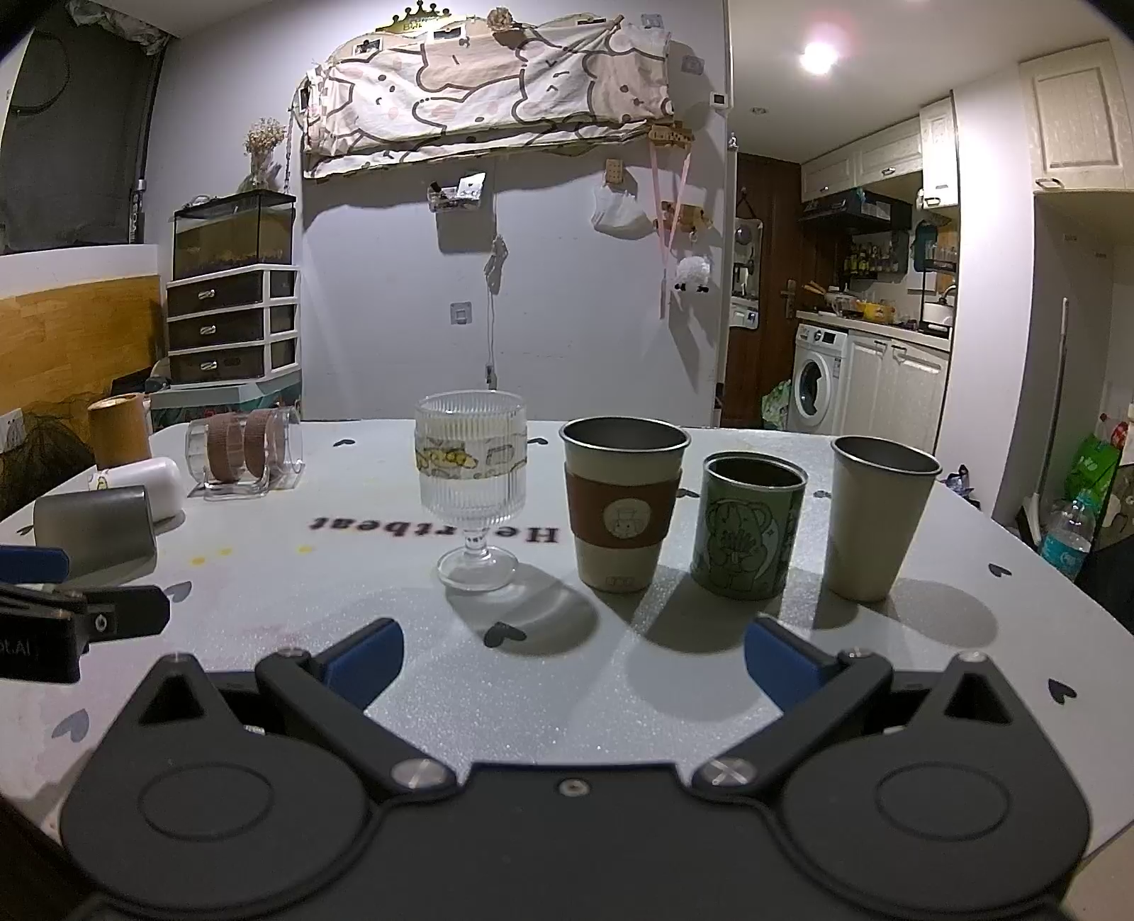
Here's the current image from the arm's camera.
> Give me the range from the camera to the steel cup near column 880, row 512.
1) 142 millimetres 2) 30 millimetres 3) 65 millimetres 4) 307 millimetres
4
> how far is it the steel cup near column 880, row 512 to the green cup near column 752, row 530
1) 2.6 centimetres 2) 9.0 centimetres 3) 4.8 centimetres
2
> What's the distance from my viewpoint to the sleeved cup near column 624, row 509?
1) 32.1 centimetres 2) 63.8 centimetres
1
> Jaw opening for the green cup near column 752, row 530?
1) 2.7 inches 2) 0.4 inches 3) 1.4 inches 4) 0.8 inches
1
